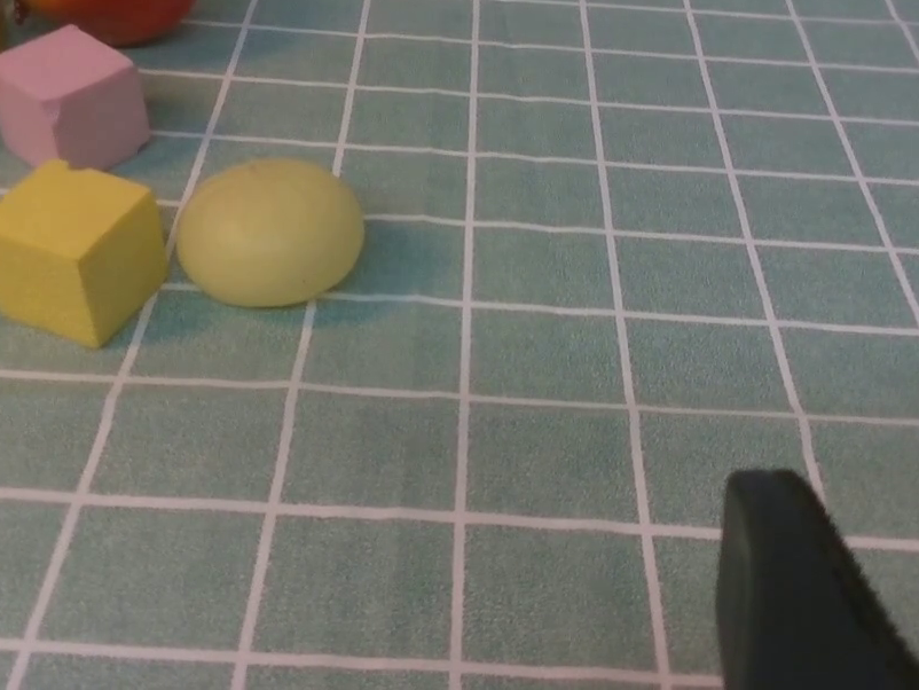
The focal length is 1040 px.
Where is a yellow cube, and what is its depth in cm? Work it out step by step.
Position in the image: (70, 235)
Edges: (42, 329), (98, 171)
Apparent size = √((98 − 42)² + (329 − 171)²) = 168 px
True size ≈ 4.9 cm
Depth = focal length × true size / apparent size = 1040 × 4.9 / 168 = 30.3 cm
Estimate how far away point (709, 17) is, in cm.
48.3
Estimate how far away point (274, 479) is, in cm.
27.4
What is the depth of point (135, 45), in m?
0.430
